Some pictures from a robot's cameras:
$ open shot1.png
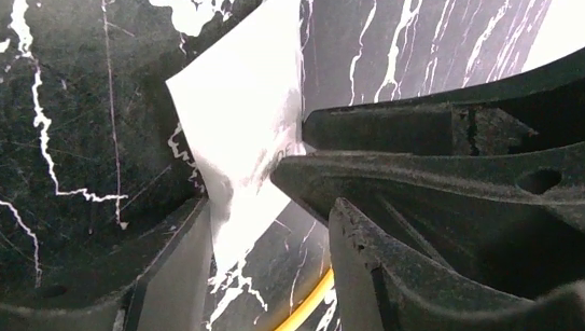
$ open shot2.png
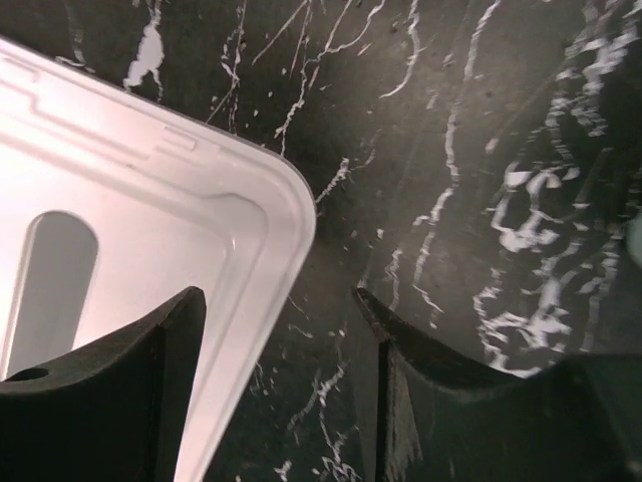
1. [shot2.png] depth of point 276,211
20.0cm.
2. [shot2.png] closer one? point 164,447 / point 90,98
Point 164,447.
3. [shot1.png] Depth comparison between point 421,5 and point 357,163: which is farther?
Point 421,5.
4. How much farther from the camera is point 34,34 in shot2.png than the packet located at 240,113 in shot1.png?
4.5cm.
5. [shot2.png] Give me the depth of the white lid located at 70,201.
19.7cm.
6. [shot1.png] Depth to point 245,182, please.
15.8cm.
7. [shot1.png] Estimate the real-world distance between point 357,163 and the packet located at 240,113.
3.8cm.
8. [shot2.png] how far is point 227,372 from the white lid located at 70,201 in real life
11.6cm.
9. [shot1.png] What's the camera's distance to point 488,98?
14.8cm.
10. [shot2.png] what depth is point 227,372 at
23.1cm.
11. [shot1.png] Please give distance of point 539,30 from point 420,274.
54.6cm.
